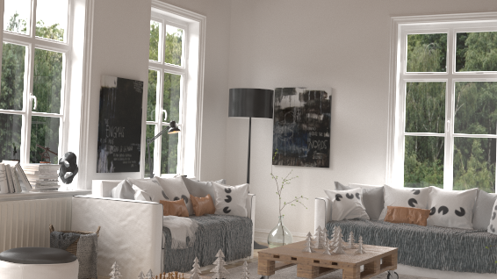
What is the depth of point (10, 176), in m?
6.165
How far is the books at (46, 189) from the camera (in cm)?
661.3
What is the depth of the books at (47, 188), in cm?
662.2
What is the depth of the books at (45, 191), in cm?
662.8
